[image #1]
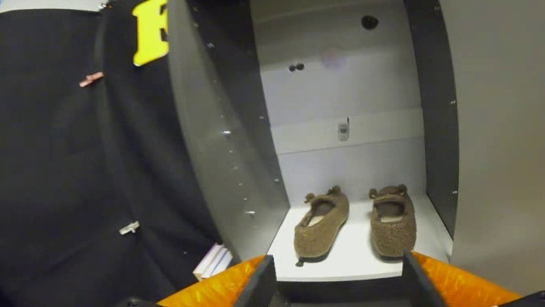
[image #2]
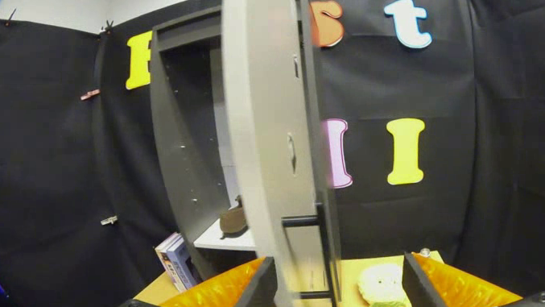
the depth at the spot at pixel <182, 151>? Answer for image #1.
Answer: 847 mm
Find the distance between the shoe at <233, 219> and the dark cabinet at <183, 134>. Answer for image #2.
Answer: 284 mm
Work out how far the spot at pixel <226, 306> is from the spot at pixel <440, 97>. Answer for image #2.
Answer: 1070 mm
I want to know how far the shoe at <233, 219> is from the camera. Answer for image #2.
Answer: 659 mm
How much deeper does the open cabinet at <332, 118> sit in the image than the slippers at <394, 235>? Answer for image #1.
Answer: 202 mm
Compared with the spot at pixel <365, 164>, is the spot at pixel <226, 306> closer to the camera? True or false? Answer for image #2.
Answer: True
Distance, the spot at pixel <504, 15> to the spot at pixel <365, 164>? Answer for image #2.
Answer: 892 mm
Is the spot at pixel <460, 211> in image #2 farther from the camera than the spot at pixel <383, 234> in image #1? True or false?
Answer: True
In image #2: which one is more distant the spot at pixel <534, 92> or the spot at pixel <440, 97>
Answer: The spot at pixel <440, 97>
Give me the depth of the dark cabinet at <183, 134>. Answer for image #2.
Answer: 684 mm
